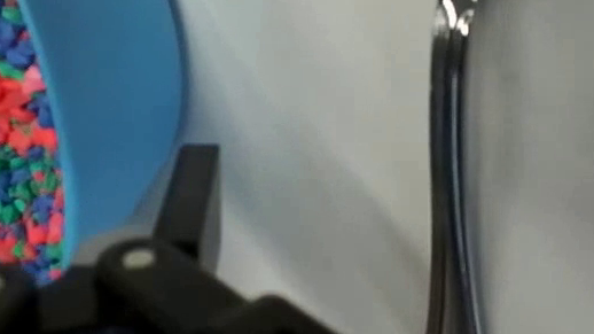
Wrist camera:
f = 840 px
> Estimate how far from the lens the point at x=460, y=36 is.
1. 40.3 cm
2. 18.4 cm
2. 18.4 cm
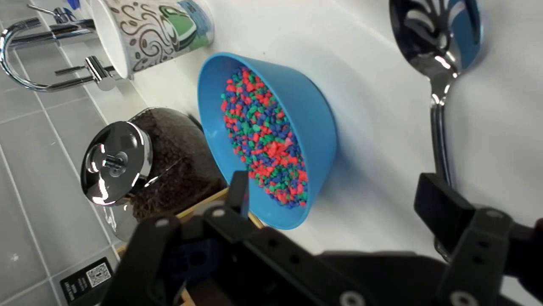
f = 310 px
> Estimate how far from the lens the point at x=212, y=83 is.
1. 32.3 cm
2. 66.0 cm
1. 32.3 cm
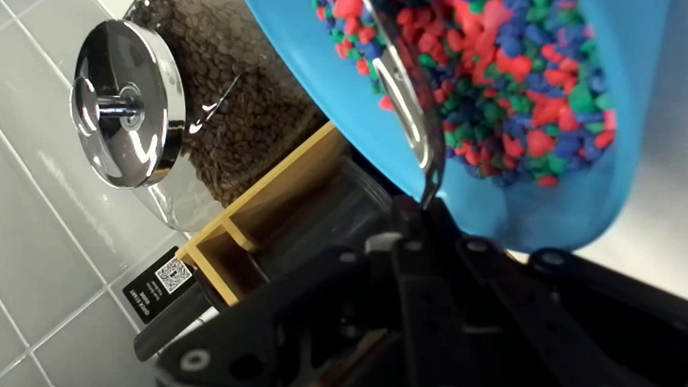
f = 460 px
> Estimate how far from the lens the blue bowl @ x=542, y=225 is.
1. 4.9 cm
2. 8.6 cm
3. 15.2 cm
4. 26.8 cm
3. 15.2 cm
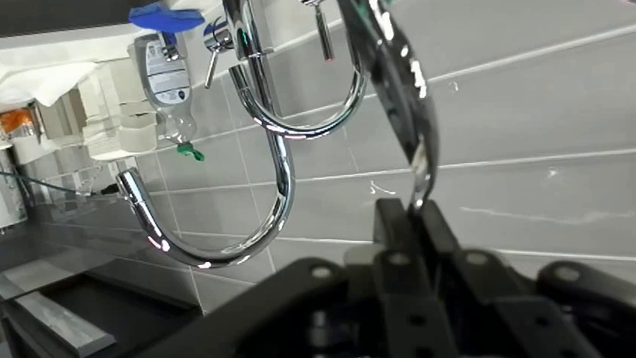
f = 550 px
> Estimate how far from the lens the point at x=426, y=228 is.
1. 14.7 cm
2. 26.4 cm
1. 14.7 cm
